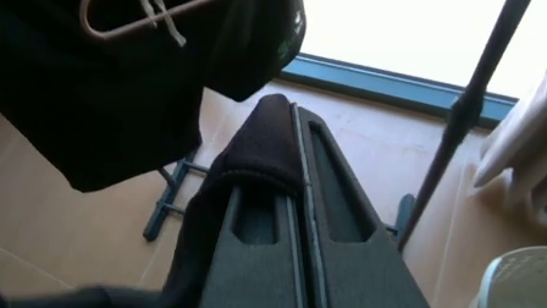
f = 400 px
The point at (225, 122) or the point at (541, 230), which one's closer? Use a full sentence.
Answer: For the point at (541, 230) versus the point at (225, 122), closer to the camera is the point at (541, 230).
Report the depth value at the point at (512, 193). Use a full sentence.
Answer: In this image, the depth of the point at (512, 193) is roughly 3.7 ft.
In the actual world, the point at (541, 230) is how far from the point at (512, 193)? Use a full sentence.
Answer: In the real scene, the point at (541, 230) and the point at (512, 193) are separated by 0.4 ft, point to point.
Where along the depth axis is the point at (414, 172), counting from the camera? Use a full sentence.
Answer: The point at (414, 172) is at a depth of 4.0 ft.
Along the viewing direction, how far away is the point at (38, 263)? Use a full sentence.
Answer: The point at (38, 263) lies at roughly 4.2 ft from the camera.
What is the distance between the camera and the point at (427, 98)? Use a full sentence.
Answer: The camera is separated from the point at (427, 98) by 4.3 ft.
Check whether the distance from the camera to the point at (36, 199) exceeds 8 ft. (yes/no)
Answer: no
